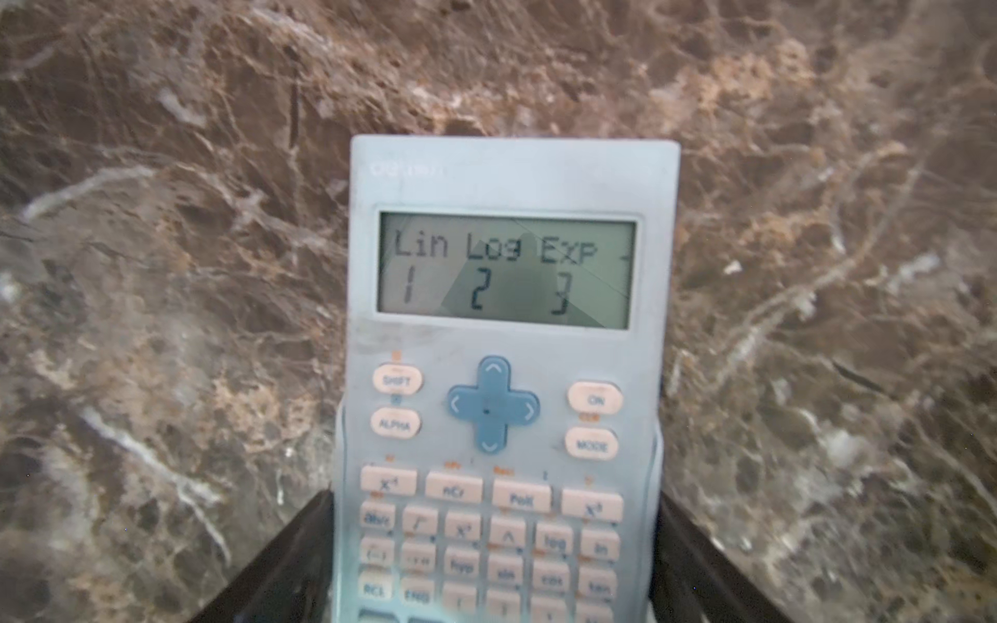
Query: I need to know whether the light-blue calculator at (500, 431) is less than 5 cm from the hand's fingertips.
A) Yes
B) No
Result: A
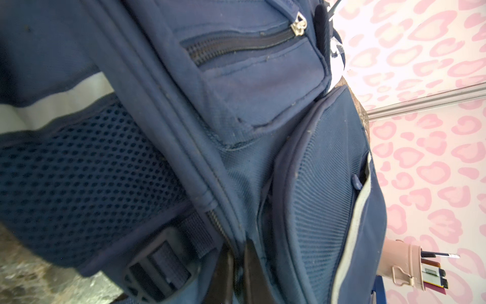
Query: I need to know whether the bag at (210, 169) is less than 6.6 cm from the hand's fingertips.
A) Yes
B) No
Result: A
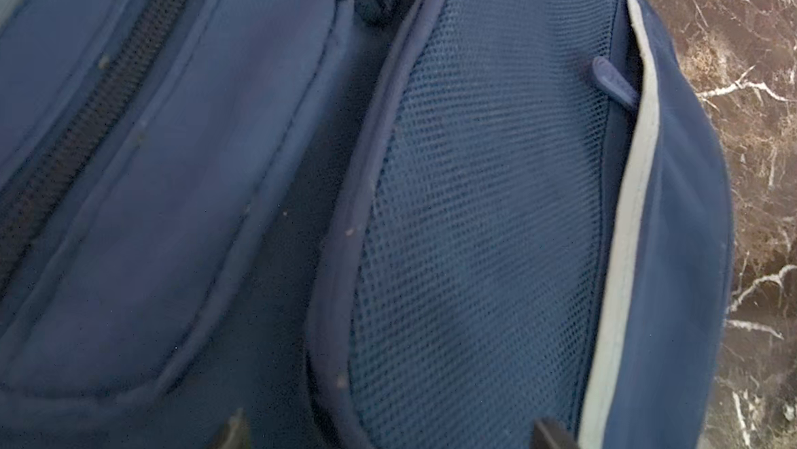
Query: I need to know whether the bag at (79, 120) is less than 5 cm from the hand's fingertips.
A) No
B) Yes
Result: A
